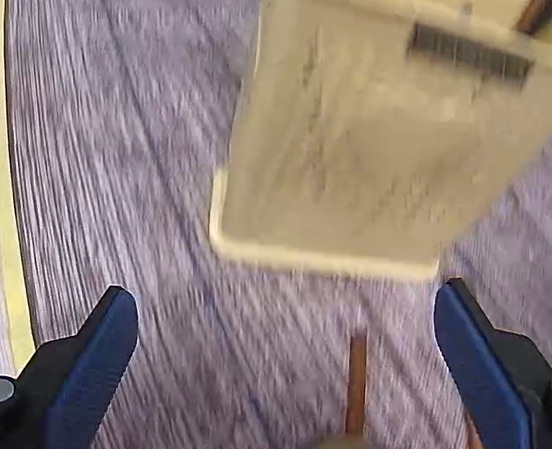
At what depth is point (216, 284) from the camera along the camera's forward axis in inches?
9.68

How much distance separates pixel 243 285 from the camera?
0.25 metres

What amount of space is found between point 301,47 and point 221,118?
16.7 cm

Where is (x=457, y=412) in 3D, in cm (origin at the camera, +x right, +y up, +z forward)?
(9.1, -9.8, 23.2)

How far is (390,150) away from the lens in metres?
0.20

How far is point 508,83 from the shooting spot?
0.559 ft

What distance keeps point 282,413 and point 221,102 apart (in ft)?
0.68

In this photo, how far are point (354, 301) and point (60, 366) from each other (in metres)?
0.19

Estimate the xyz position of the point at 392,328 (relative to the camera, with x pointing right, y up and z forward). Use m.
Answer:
(0.061, -0.056, 0.255)

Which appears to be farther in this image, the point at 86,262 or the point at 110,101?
the point at 110,101

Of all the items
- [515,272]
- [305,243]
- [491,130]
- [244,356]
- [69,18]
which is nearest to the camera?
[491,130]

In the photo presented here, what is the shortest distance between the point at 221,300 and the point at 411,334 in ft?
0.33

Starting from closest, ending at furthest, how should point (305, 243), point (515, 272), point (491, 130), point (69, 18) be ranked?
point (491, 130) < point (305, 243) < point (515, 272) < point (69, 18)

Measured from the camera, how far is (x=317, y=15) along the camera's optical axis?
5.87 inches

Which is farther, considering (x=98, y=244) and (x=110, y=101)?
(x=110, y=101)

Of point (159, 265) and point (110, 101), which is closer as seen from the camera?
point (159, 265)

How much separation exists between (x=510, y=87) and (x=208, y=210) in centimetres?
16.8

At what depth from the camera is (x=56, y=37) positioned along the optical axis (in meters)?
0.33

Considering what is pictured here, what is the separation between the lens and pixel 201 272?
24.8 centimetres

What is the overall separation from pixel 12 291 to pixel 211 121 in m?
0.17

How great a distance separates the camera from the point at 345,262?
0.27 meters

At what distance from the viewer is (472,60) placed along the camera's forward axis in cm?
16.2

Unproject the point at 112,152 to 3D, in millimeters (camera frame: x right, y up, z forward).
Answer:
(-96, 40, 280)
